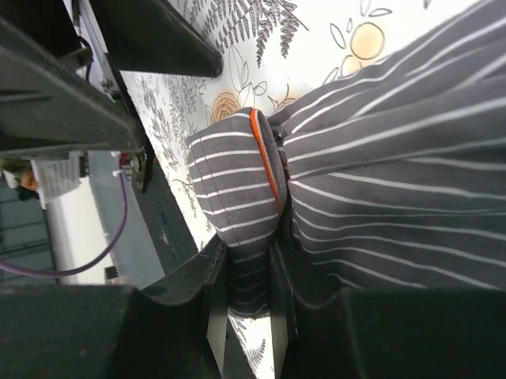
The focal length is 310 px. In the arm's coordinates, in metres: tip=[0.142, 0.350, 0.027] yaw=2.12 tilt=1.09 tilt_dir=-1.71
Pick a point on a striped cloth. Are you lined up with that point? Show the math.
Striped cloth: at (390, 151)
Going straight down, the gripper lands at: (276, 226)
Offset right in the picture ≈ 0.065 m
Offset up in the picture ≈ 0.046 m
Picture right, in the arm's axes = (cos(yaw), sin(yaw)) = (cos(2.12), sin(2.12)) = (-0.522, 0.853)
Picture up, in the arm's axes = (-sin(yaw), cos(yaw)) = (-0.853, -0.522)
Move = offset right × picture right + offset up × picture up = 0.065 × (-0.522, 0.853) + 0.046 × (-0.853, -0.522) = (-0.073, 0.031) m
Target = tip + move = (0.142, 0.350) + (-0.073, 0.031) = (0.069, 0.381) m
Length of the move = √((-0.073)² + 0.031²) = 0.079 m
Lined up (within 0.02 m)? 0.079 ≥ 0.02, so no
